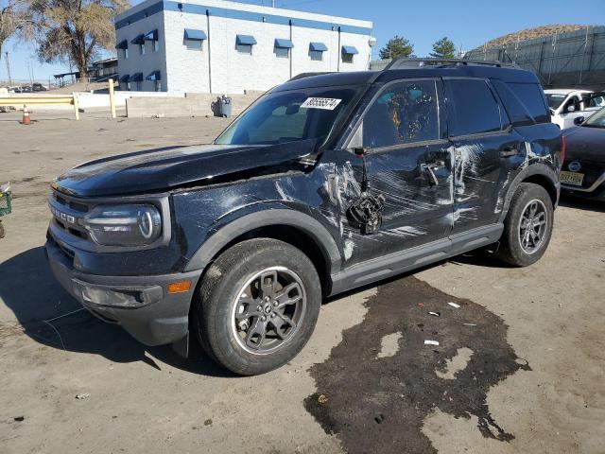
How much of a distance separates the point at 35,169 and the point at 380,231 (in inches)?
381

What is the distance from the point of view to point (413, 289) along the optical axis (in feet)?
14.4

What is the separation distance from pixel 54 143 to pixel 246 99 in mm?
18766

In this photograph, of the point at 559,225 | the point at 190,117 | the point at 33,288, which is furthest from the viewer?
the point at 190,117

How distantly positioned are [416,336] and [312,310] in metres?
0.91

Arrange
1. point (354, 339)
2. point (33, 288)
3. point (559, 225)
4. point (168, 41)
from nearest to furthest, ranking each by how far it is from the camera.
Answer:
1. point (354, 339)
2. point (33, 288)
3. point (559, 225)
4. point (168, 41)

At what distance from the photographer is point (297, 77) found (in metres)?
4.54

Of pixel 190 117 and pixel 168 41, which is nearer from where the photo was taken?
pixel 190 117

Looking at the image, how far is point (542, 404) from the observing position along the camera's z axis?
9.06ft

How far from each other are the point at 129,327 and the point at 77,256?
52cm

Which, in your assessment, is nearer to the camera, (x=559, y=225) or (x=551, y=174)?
(x=551, y=174)

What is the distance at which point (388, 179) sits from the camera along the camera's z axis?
3443 millimetres

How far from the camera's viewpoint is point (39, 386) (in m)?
2.95

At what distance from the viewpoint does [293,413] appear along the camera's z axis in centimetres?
269

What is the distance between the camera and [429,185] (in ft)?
12.2

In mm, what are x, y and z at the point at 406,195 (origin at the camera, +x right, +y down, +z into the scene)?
(784, -238, 3578)

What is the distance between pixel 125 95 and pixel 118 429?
113ft

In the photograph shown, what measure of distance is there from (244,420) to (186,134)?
55.3 feet

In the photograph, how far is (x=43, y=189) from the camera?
8.48m

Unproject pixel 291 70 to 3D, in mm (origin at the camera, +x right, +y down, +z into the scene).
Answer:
(-917, -13199, 40219)

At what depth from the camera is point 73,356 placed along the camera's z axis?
3297 millimetres

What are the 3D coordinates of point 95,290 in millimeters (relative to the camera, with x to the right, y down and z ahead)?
(-1166, 358, 2678)

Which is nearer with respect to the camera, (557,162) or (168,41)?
(557,162)
